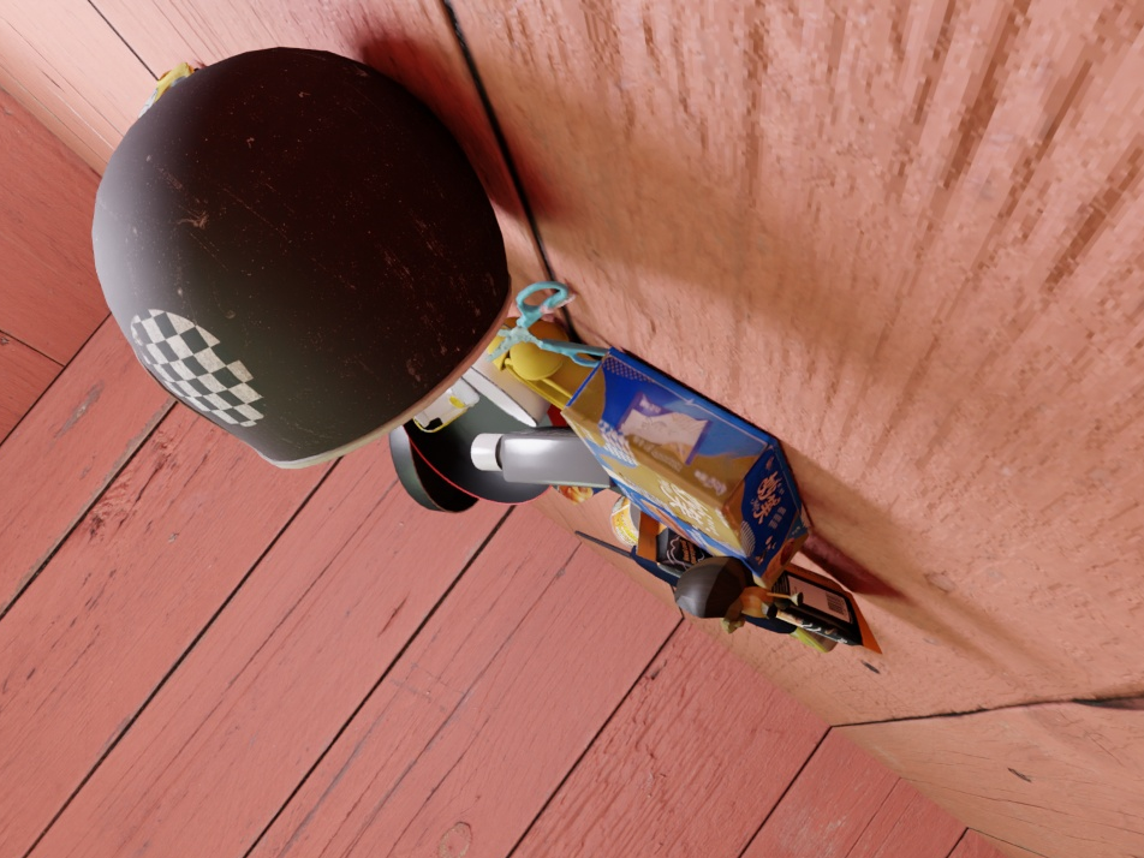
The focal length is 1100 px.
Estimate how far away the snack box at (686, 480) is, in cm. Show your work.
Opposite edges: (575, 393), (805, 540)
Real size: about 21.8 cm
Apparent size = sqrt((805 - 575)^2 + (540 - 393)^2) = 273 px
Distance from the camera = focal length * real size / apparent size = 1100 * 21.8 / 273 = 87.8 cm
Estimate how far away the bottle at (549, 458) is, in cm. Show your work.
Opposite edges: (470, 459), (603, 468)
Real size: about 12.5 cm
Apparent size = sqrt((603 - 470)^2 + (468 - 459)^2) = 133 px
Distance from the camera = focal length * real size / apparent size = 1100 * 12.5 / 133 = 103.4 cm
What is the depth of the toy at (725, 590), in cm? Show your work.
Opposite edges: (676, 603), (796, 627)
Real size: about 9.3 cm
Apparent size = sqrt((796 - 676)^2 + (627 - 603)^2) = 122 px
Distance from the camera = focal length * real size / apparent size = 1100 * 9.3 / 122 = 83.9 cm
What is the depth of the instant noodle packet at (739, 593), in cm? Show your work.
Opposite edges: (629, 552), (878, 645)
Real size: about 24.1 cm
Apparent size = sqrt((878 - 629)^2 + (645 - 552)^2) = 266 px
Distance from the camera = focal length * real size / apparent size = 1100 * 24.1 / 266 = 99.7 cm
